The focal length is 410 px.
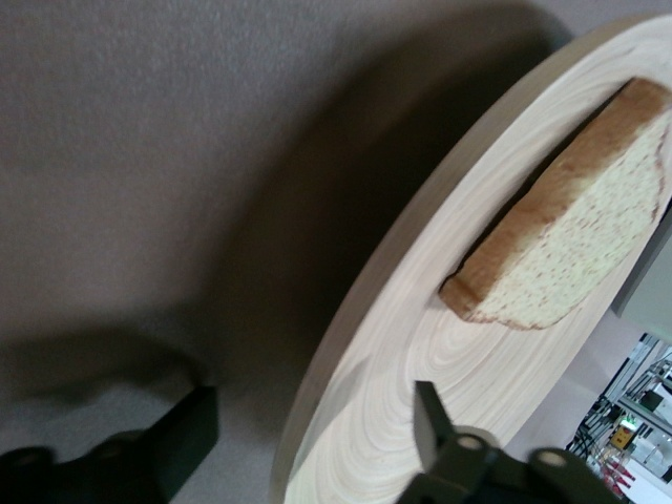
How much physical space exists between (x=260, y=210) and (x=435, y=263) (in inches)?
3.13

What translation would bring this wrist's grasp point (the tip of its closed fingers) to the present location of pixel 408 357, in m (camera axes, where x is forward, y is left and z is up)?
(0.037, -0.045, 0.012)

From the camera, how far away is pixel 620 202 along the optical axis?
0.199 meters

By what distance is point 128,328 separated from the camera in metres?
0.112

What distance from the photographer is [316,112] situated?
0.117 metres

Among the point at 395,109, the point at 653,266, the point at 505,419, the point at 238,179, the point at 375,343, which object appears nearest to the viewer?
the point at 238,179

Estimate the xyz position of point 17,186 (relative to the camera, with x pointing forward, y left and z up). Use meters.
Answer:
(0.081, 0.065, 0.014)

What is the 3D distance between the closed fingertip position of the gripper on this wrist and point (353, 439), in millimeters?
31

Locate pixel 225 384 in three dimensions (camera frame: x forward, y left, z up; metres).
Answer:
(0.148, 0.042, -0.047)

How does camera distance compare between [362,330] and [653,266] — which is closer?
[362,330]

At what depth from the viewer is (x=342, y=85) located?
11.8cm

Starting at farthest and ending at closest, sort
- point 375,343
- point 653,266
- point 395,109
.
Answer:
point 653,266, point 375,343, point 395,109

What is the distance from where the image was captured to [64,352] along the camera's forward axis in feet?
0.340

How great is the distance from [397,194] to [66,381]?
0.122m

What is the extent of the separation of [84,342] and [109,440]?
0.094 ft

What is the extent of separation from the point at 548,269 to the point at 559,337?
0.135 metres

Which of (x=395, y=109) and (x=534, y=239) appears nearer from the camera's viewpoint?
(x=395, y=109)

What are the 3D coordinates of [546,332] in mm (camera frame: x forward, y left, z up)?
(297, -152, -56)

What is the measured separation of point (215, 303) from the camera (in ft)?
0.417

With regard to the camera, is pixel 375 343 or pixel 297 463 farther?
pixel 375 343

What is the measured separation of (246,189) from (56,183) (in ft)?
0.147

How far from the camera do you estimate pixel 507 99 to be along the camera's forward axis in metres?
0.115

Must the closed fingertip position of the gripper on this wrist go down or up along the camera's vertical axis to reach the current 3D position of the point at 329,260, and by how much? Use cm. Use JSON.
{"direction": "up", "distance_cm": 6.1}

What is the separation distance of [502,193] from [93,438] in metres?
0.170

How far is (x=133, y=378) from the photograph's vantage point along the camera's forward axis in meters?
0.121

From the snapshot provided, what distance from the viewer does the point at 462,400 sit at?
0.878 ft

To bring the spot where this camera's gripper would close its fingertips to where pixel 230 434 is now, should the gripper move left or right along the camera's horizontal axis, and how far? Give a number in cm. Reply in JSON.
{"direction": "left", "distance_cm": 3.4}
